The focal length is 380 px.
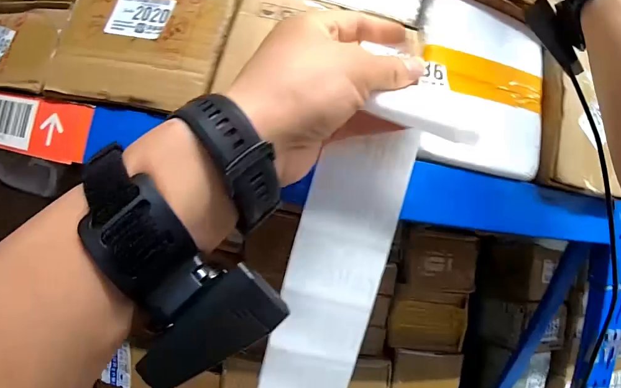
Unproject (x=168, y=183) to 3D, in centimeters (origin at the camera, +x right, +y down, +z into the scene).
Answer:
(-5.2, -0.4, 13.4)

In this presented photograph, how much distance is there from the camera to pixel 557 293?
424mm

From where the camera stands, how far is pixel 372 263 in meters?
0.242

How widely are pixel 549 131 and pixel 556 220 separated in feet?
0.288

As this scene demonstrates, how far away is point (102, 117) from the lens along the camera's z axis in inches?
10.97

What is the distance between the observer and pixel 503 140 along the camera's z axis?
0.308 m

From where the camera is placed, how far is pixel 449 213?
0.319 meters

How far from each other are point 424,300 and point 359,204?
32.3cm

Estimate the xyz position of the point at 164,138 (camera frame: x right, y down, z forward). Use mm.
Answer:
(-56, -20, 138)

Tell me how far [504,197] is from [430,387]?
1.048 ft

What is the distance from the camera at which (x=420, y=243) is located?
0.513m

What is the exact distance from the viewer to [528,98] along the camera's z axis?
31.6 centimetres

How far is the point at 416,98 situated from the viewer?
30.6 centimetres

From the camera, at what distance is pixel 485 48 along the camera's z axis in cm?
31.7

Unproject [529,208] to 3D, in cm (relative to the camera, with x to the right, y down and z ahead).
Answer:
(20.2, 1.5, 31.5)
